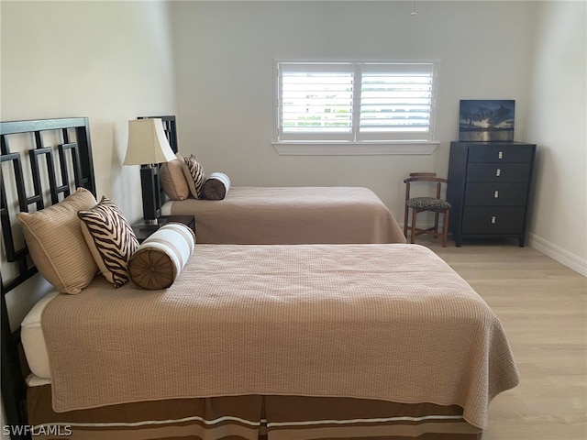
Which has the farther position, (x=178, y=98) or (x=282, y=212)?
(x=178, y=98)

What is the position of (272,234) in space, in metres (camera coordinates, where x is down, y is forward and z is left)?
(0.11, 3.38, 0.16)

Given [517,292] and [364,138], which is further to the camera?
[364,138]

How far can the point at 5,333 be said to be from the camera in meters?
1.57

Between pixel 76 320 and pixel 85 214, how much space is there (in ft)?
1.38

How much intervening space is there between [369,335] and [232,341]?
0.52 m

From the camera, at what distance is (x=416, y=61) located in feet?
14.7

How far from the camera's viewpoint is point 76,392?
5.42 ft

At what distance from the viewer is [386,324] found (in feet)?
5.51

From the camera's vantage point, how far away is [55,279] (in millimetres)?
1724

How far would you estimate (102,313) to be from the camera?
165 centimetres

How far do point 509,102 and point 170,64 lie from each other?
3433 mm

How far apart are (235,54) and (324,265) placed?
3.04 meters

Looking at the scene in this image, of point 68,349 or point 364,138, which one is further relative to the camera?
point 364,138

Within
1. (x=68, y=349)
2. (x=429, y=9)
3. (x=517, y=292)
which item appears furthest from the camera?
(x=429, y=9)

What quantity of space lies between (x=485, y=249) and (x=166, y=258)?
3.52 meters

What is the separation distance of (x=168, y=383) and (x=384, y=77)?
3.80 meters

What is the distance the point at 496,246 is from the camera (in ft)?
14.7

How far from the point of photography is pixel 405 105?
4.58m

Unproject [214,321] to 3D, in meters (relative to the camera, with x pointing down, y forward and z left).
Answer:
(0.38, 1.66, 0.30)

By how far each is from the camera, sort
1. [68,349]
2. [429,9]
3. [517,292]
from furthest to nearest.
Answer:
[429,9] → [517,292] → [68,349]

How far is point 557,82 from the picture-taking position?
4051 millimetres

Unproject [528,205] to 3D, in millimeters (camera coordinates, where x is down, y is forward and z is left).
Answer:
(-143, 4434, -2360)
